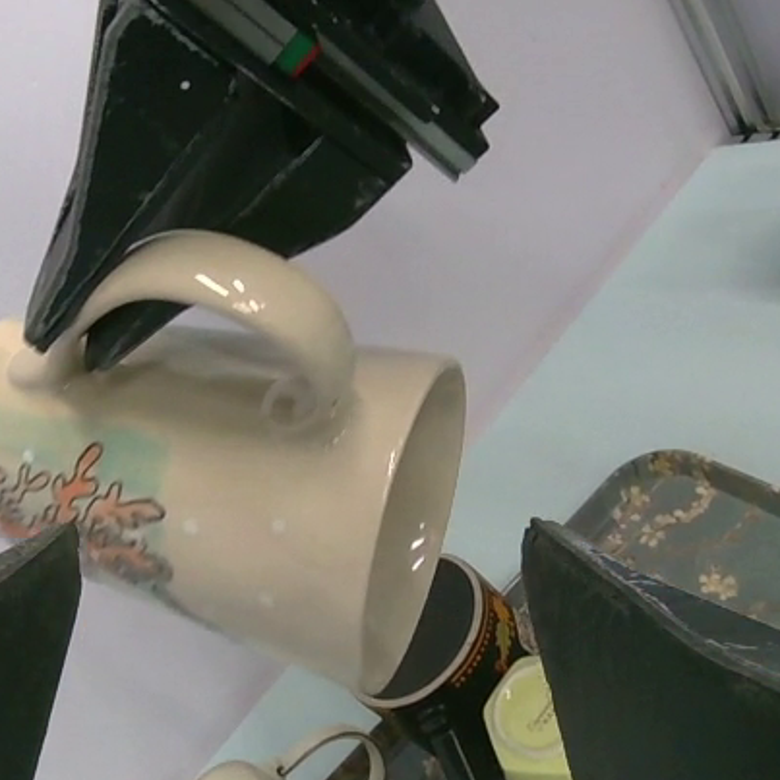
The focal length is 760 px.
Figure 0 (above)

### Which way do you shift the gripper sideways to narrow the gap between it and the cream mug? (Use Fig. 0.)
left

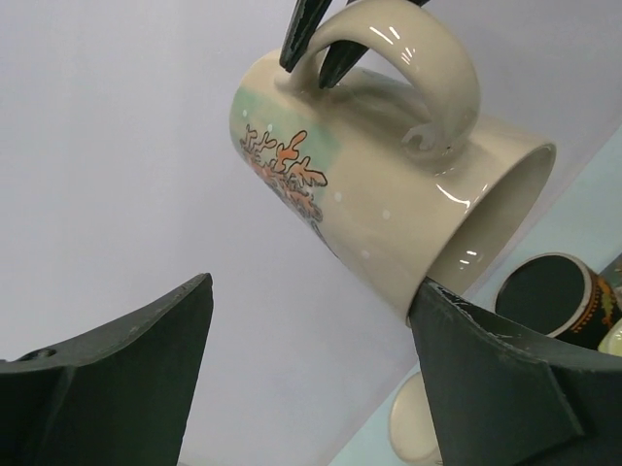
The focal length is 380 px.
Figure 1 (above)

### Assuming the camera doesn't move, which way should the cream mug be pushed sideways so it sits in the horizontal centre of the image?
left

